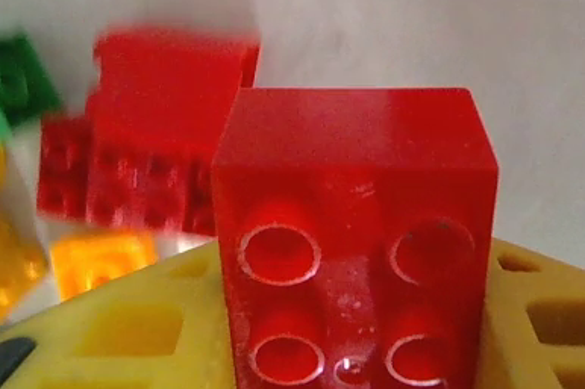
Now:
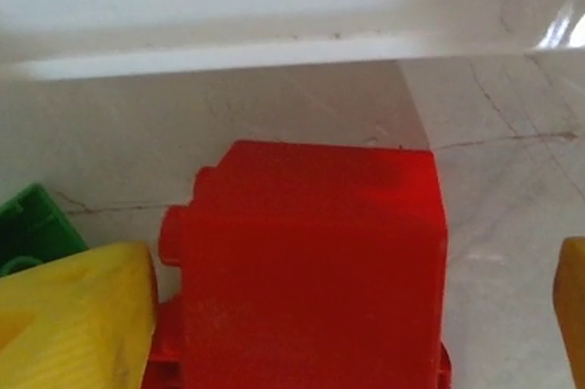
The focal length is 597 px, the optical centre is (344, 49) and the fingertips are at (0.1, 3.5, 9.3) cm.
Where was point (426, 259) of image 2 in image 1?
[229, 70]
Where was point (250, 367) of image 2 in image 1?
[130, 120]
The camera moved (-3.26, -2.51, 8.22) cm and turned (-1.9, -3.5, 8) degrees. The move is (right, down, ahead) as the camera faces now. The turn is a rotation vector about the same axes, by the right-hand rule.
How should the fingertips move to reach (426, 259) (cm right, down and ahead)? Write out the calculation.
In image 1: (229, 70)
Lens distortion: small
Corrected for the turn = (229, 70) rotated by (1.9, 3.5, -8) degrees = (269, 63)
Parallax in y = 63 - 259 = -196 px
Pixels from centre = 63 - 49 = 14 px
Depth = (focal length * move down - pixels from centre * move ahead) / parallax = (597 * (-2.51) - 14 * 8.22) / (-196) = (-1498.47 - 115.08) / (-196) = -1613.55 / (-196) = 8.2 cm
Right of the camera = (x - centre x) * depth / focal length = (426 - 344) * 8.2 / 597 = 1.1 cm
Down from the camera = (y - centre y) * depth / focal length = (259 - 49) * 8.2 / 597 = 2.9 cm
Offset = (right, down, depth) - fingertips = (1.1, 2.9, 8.2) - (0.1, 3.5, 9.3) = (1.0, -0.6, -1.1) cm
If I closed now, would that point be between the fingertips? yes
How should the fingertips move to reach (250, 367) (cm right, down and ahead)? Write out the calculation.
In image 1: (130, 120)
Lens distortion: small
Corrected for the turn = (130, 120) rotated by (1.9, 3.5, -8) degrees = (181, 125)
Parallax in y = 125 - 367 = -242 px
Pixels from centre = 125 - 49 = 76 px
Depth = (focal length * move down - pixels from centre * move ahead) / parallax = (597 * (-2.51) - 76 * 8.22) / (-242) = (-1498.47 - 624.72) / (-242) = -2123.19 / (-242) = 8.8 cm
Right of the camera = (x - centre x) * depth / focal length = (250 - 344) * 8.8 / 597 = -1.4 cm
Down from the camera = (y - centre y) * depth / focal length = (367 - 49) * 8.8 / 597 = 4.7 cm
Offset = (right, down, depth) - fingertips = (-1.4, 4.7, 8.8) - (0.1, 3.5, 9.3) = (-1.5, 1.2, -0.5) cm
If I closed now, would that point be between the fingertips? yes
